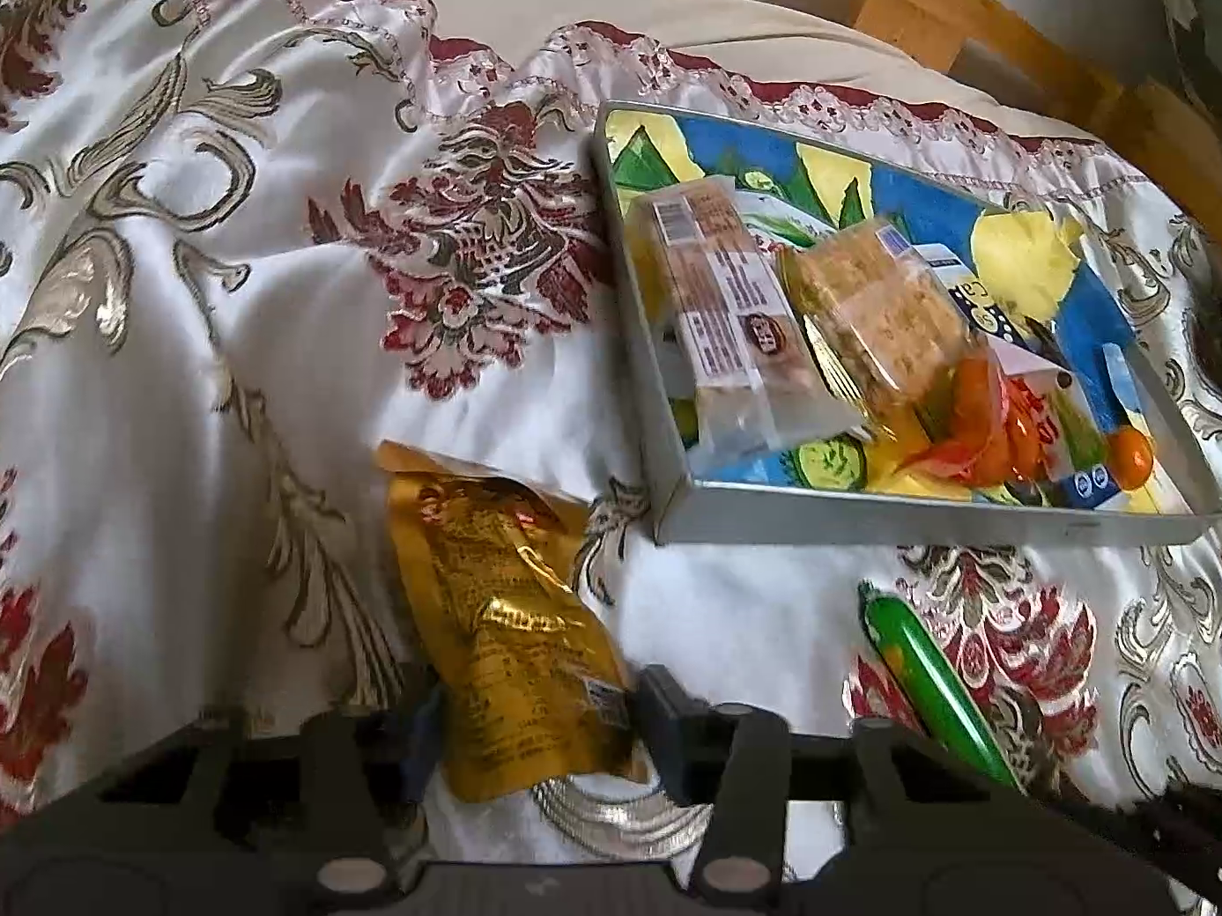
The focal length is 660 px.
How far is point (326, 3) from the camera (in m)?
0.261
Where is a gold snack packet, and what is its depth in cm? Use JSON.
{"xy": [531, 672], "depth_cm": 14.3}
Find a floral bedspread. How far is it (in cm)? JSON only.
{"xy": [179, 227], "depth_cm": 16.0}
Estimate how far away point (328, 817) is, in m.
0.069
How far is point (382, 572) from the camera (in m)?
0.176
